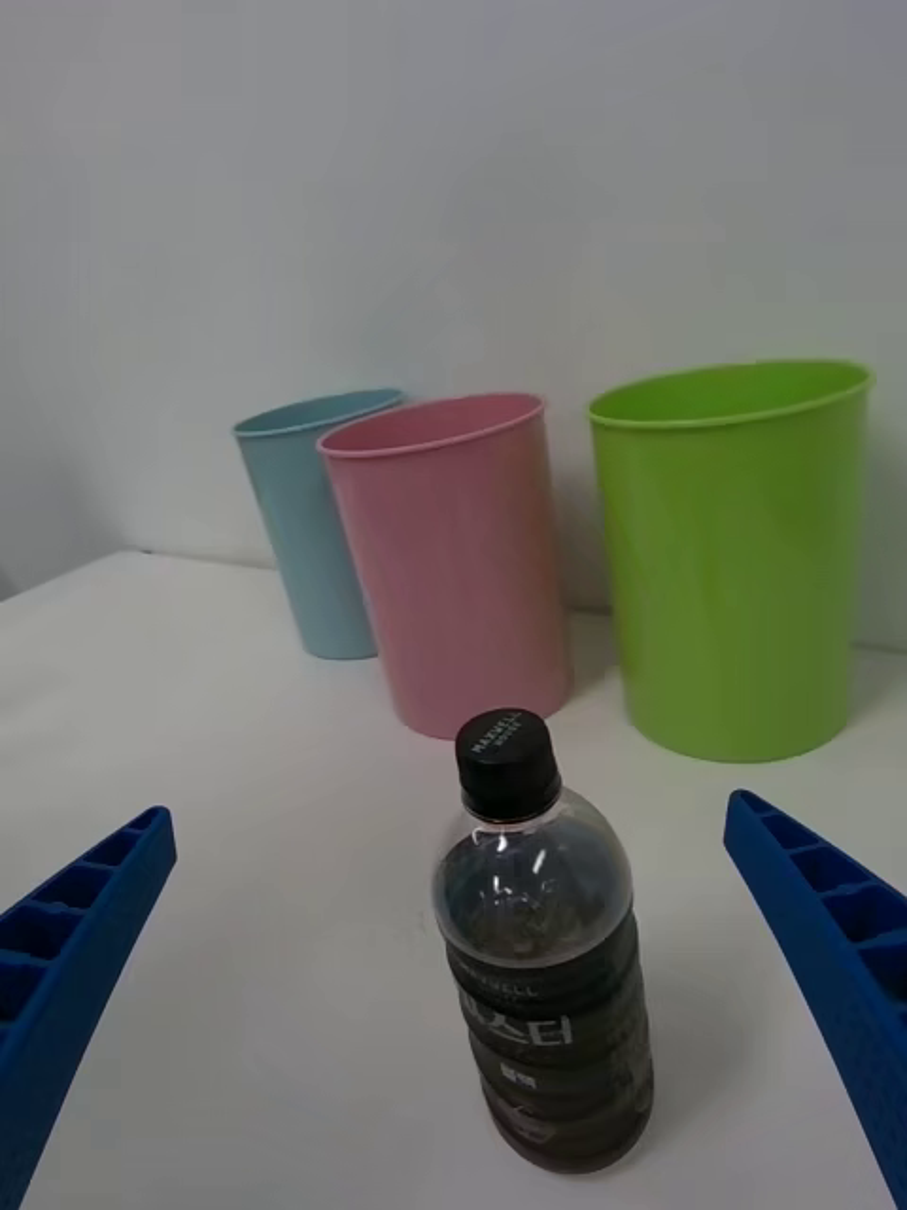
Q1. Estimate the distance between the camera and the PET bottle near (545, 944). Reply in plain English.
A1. Measured from the camera, the PET bottle near (545, 944) is 22.6 centimetres away.

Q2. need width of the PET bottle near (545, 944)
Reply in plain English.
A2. The PET bottle near (545, 944) is approximately 6.4 centimetres in width.

